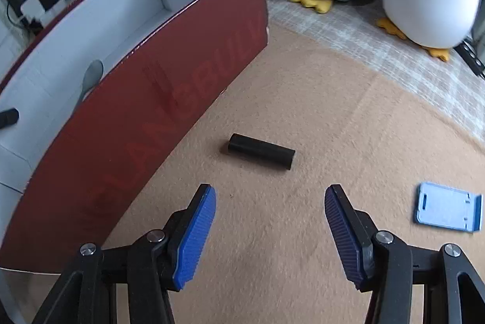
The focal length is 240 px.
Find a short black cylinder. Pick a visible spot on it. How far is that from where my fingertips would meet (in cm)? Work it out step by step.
Where the fingertips would meet: pixel (271, 193), depth ≈ 12.9 cm
Short black cylinder: pixel (261, 151), depth ≈ 18.5 cm
Forward = object depth - fingertip depth = 18.5 - 12.9 = 5.6 cm
Right of the fingertips ≈ -0.7 cm
Down from the fingertips ≈ -1.8 cm
Total distance = sqrt(forward^2 + right^2 + down^2) = sqrt(5.6^2 + (-0.7)^2 + (-1.8)^2) = 5.9 cm
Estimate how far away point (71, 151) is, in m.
0.106
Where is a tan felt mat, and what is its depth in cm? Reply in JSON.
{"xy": [307, 286], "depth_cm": 14.7}
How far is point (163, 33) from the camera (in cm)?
13.0
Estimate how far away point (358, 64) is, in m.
0.236
